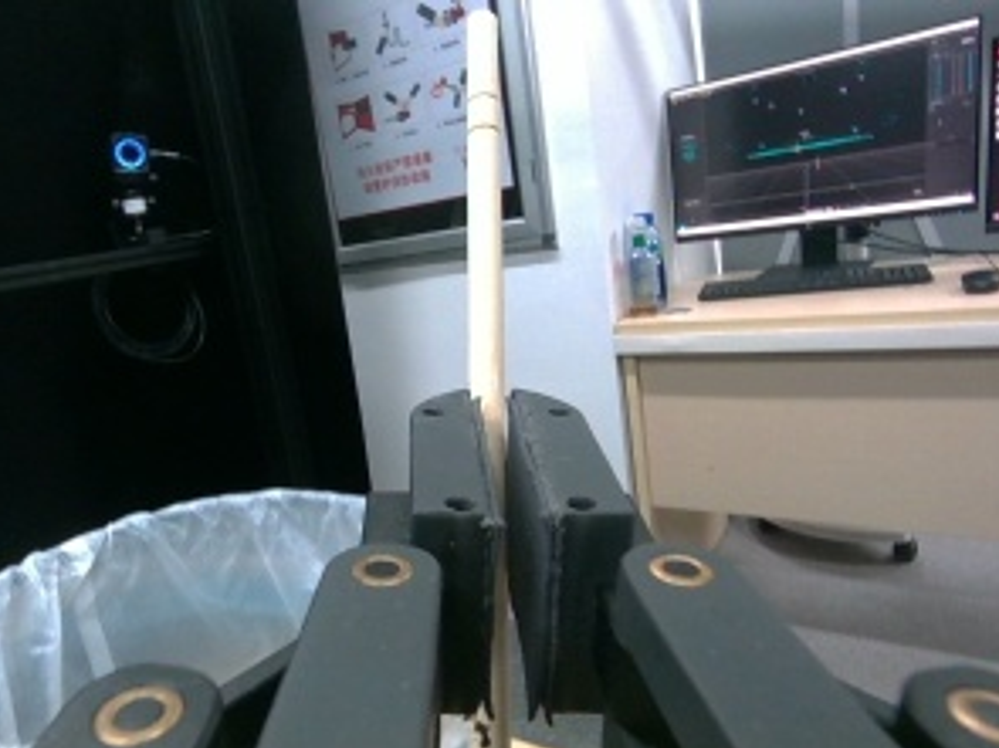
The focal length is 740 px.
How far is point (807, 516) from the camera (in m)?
1.40
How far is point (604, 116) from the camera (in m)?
1.46
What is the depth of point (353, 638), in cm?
6.3
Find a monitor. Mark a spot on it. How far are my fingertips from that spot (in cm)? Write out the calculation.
Where the fingertips would meet: at (486, 462), depth ≈ 11.2 cm
Monitor: at (821, 143), depth ≈ 153.7 cm
Ahead = object depth - fingertip depth = 153.7 - 11.2 = 142.5 cm
Right of the fingertips ≈ 82.1 cm
Down from the fingertips ≈ -56.5 cm
Distance = √(ahead² + right² + down²) = √(142.5² + 82.1² + (-56.5)²) = 173.9 cm
